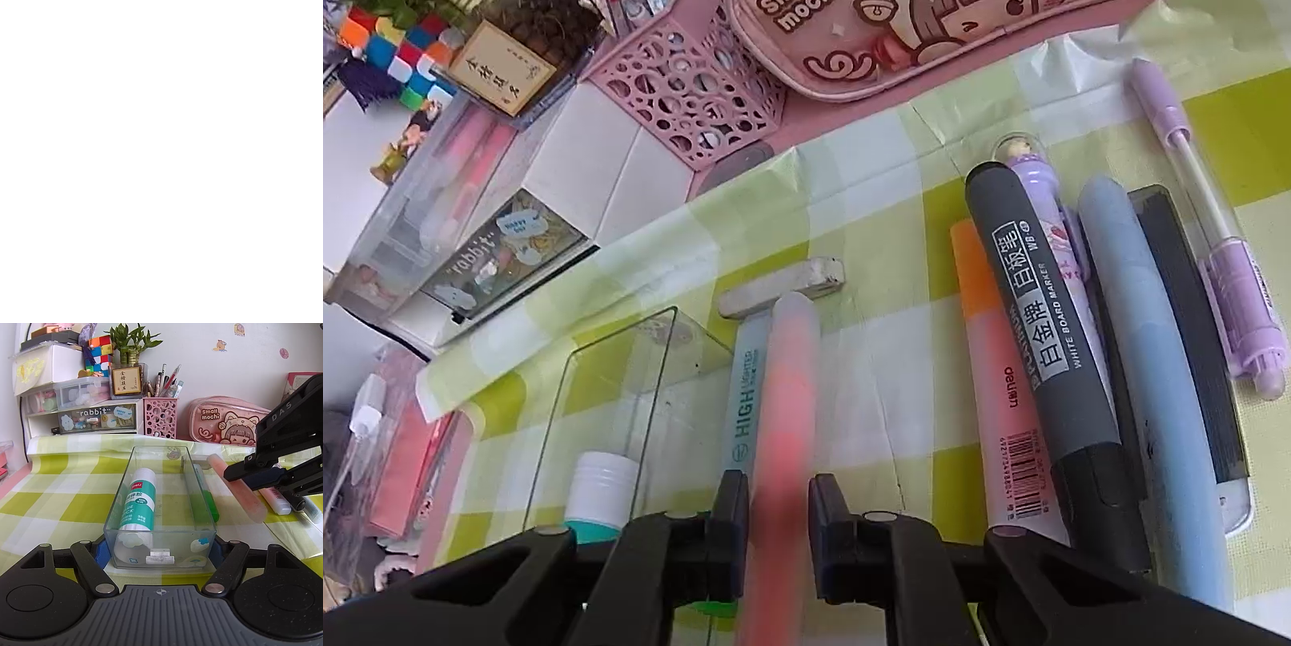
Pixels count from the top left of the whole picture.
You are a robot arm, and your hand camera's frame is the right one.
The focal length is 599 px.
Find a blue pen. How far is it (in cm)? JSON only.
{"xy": [1144, 369], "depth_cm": 12.0}
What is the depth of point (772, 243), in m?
0.274
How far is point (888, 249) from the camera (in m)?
0.225
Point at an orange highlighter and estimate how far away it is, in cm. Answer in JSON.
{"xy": [990, 343], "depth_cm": 15.9}
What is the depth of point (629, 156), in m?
0.323
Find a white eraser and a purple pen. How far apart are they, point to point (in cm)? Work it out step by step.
White eraser: pixel (782, 287), depth ~ 21.8 cm
Purple pen: pixel (1210, 224), depth ~ 13.4 cm
Difference in the image plane ~ 12.2 cm
Depth difference = 21.8 - 13.4 = 8.4 cm
Total distance = sqrt(difference in the image plane**2 + depth difference**2) = sqrt(12.2**2 + 8.4**2) = 14.8 cm
